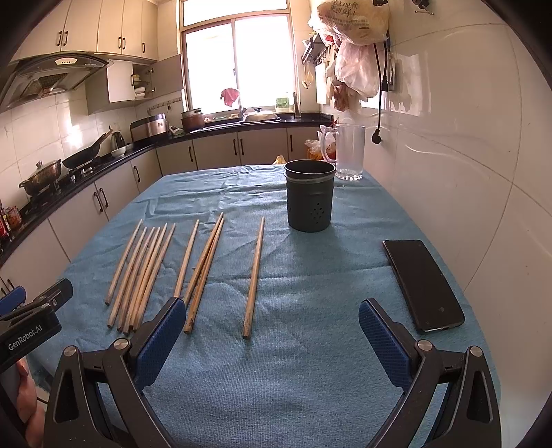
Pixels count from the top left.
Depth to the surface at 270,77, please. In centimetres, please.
162.7

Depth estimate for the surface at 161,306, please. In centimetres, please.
22.6

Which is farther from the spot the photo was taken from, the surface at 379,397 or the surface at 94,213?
surface at 94,213

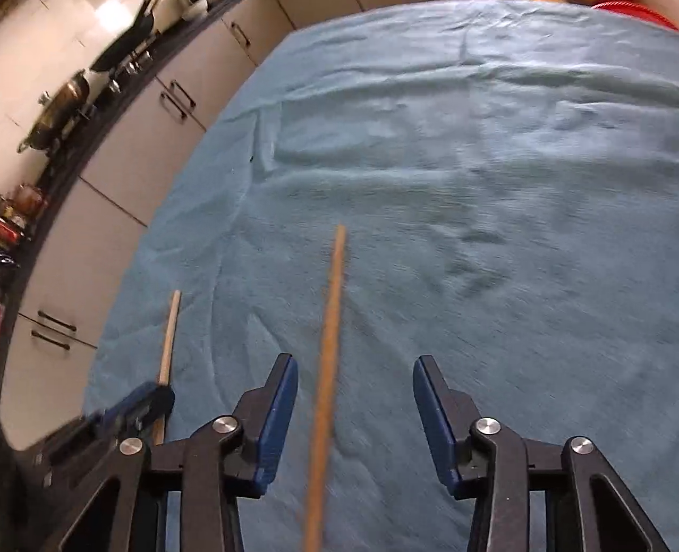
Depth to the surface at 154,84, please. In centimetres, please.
75.9

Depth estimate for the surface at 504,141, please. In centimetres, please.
17.2

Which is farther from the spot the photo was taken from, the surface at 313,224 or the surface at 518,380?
surface at 313,224

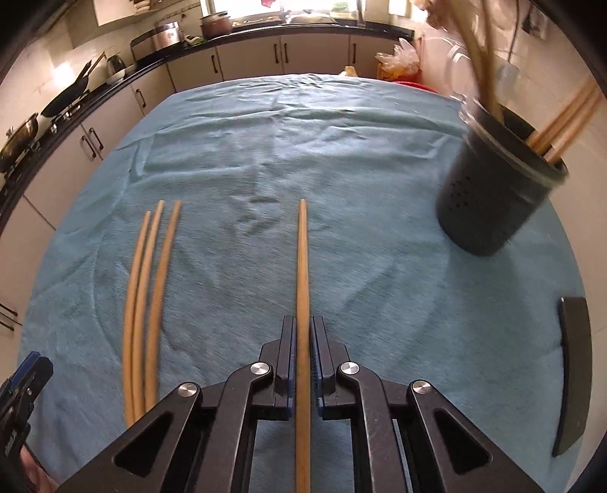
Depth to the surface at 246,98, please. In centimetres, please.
29.1

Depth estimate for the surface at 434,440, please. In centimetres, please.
4.0

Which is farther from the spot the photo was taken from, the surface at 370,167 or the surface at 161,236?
surface at 370,167

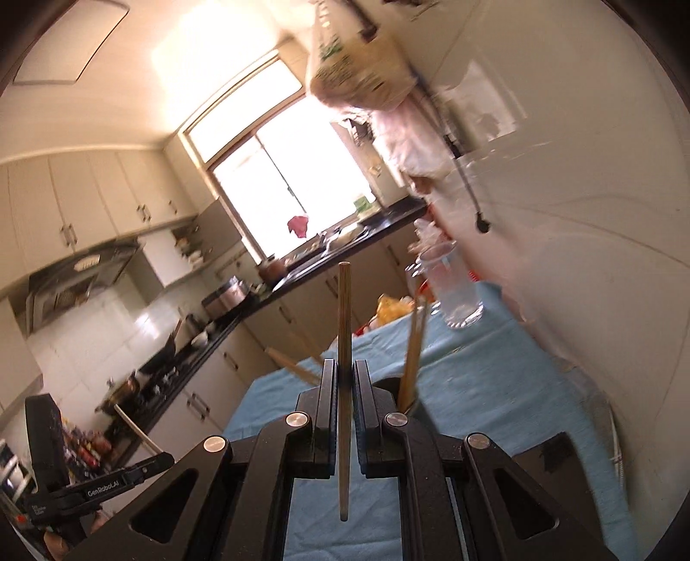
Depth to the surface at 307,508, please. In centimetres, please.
28.6

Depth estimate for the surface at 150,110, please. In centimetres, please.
127.1

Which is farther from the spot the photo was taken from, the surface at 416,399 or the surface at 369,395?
surface at 416,399

